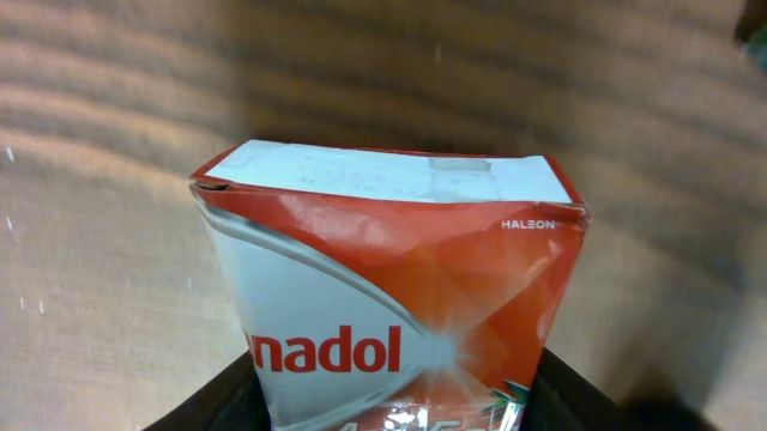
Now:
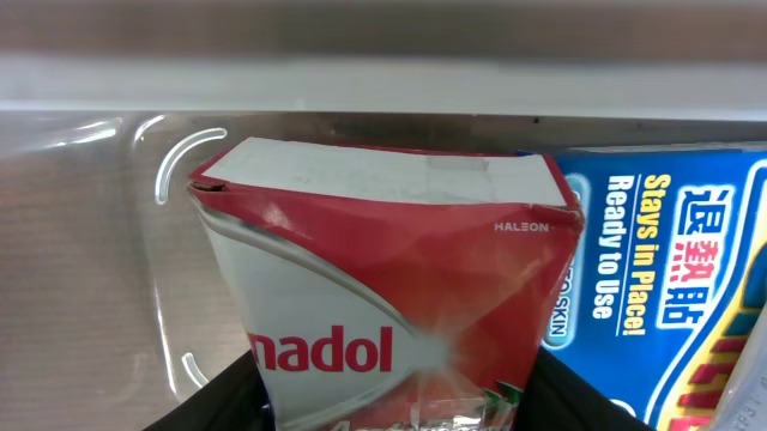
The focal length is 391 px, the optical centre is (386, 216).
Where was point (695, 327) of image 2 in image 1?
out of view
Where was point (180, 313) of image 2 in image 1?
out of view
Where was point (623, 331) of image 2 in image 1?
out of view
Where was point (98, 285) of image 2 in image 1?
out of view
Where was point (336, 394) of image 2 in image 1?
moved
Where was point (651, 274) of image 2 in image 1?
out of view
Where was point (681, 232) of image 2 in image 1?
out of view
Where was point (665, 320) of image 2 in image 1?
out of view
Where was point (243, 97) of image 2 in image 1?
out of view
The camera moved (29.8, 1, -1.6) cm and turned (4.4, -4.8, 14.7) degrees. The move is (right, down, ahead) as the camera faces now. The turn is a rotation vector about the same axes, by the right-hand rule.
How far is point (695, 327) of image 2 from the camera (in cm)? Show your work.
Match in image 1: out of view, so can't triangulate
Depth by eye ≈ 9.8 cm
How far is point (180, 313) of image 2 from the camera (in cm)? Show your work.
Match in image 1: out of view, so can't triangulate
Depth by eye ≈ 13.3 cm
